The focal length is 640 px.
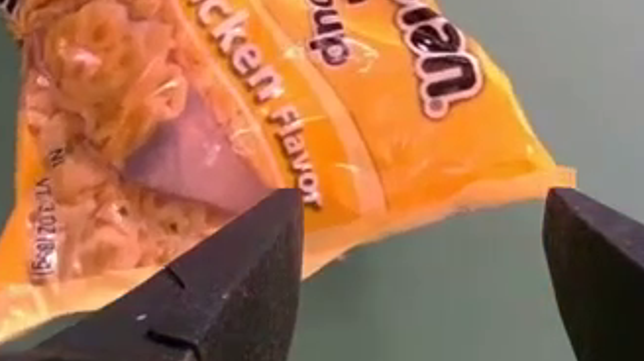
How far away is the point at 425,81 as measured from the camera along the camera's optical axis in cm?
13.8

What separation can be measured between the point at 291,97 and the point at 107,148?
41mm

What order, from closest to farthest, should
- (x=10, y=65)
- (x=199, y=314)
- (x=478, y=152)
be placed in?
(x=199, y=314), (x=478, y=152), (x=10, y=65)

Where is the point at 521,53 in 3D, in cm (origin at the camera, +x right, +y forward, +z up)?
(6.4, 20.2, 4.1)

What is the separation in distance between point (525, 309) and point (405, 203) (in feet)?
0.229

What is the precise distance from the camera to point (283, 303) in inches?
3.62

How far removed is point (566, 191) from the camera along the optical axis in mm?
104

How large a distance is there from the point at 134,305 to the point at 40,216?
8.5cm

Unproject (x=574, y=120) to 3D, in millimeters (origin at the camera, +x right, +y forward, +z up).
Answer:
(79, 197, 19)

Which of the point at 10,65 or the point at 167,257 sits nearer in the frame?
the point at 167,257

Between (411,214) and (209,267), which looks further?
(411,214)

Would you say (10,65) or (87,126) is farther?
(10,65)

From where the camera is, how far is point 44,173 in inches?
5.85

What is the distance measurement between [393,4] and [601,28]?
0.100 meters

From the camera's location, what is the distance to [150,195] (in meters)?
0.141

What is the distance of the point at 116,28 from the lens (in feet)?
0.489

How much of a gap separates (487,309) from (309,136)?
8.0 cm

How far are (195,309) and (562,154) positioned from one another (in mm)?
153

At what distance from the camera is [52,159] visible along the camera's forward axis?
14.9cm

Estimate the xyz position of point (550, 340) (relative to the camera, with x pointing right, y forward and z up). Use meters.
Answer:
(0.064, 0.180, -0.044)

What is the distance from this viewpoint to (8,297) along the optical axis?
5.46 inches

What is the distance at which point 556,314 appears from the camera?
0.182m

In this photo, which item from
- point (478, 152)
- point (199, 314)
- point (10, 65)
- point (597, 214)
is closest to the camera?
point (199, 314)
